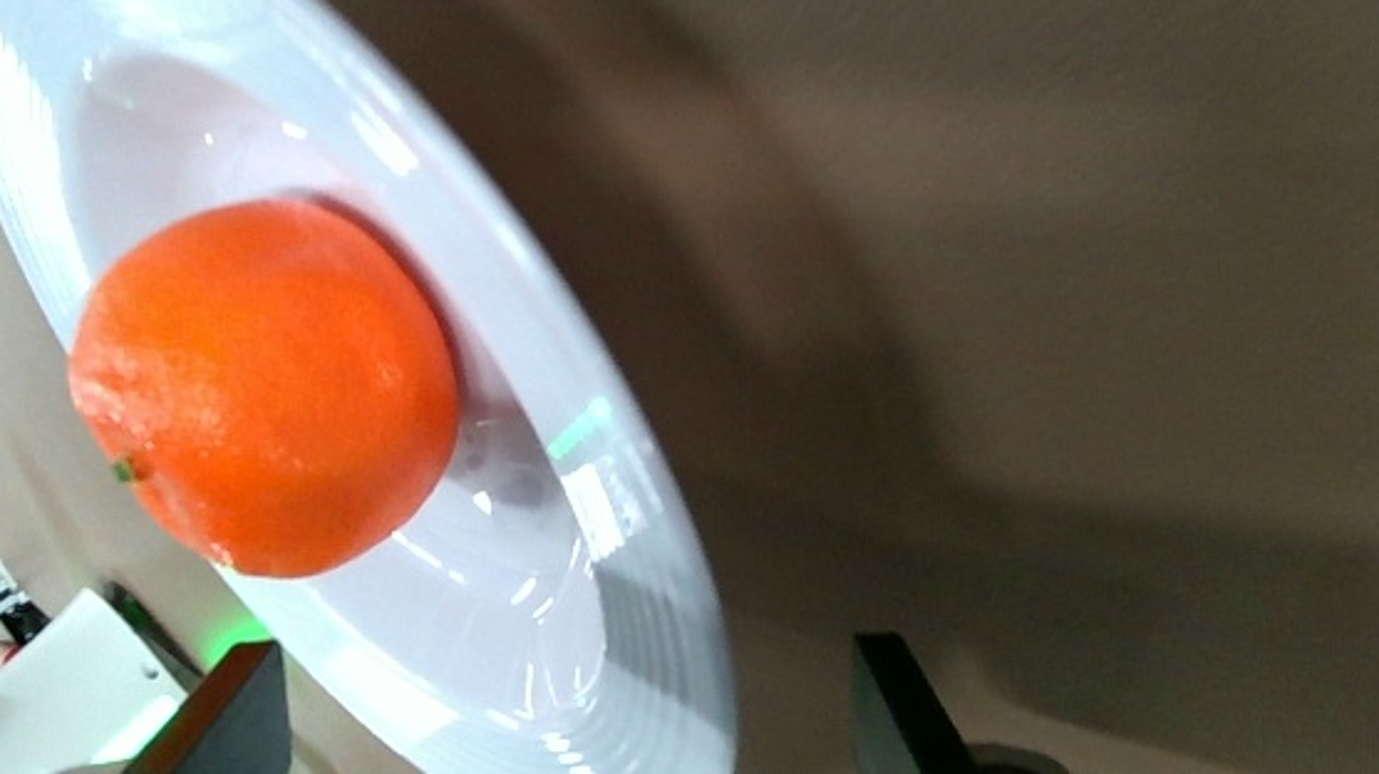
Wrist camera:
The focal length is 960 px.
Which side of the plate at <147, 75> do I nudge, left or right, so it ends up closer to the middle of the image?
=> left
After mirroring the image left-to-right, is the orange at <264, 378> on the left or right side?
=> right
